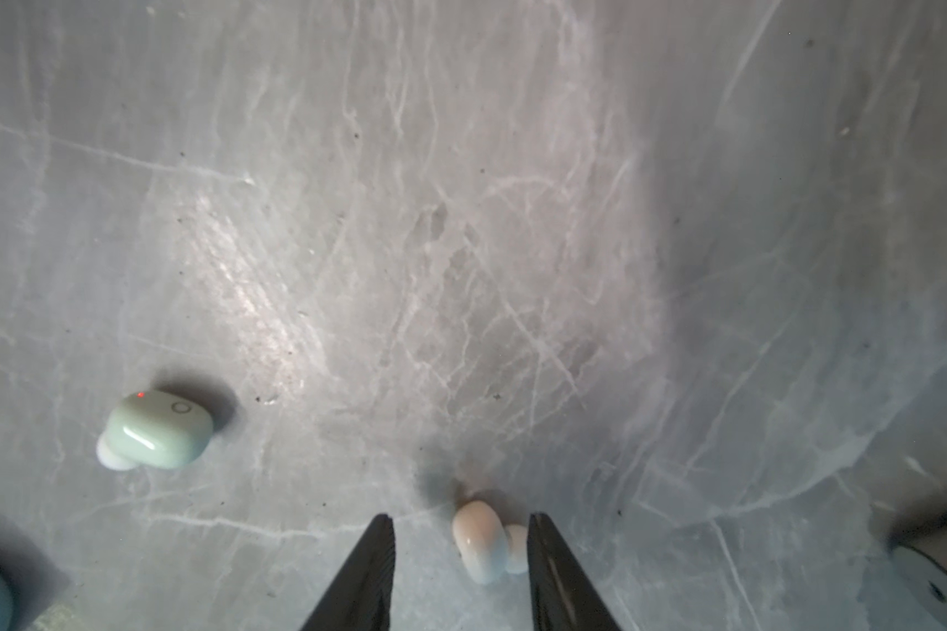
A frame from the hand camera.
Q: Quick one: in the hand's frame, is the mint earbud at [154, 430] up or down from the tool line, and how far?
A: up: 1.1 in
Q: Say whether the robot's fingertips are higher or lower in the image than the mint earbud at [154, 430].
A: lower
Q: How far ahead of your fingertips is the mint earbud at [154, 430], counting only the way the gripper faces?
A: about 0.2 in
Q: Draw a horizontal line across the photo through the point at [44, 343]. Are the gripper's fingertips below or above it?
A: below
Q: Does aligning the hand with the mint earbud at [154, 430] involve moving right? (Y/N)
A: N
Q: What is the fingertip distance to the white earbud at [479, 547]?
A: about 0.5 in
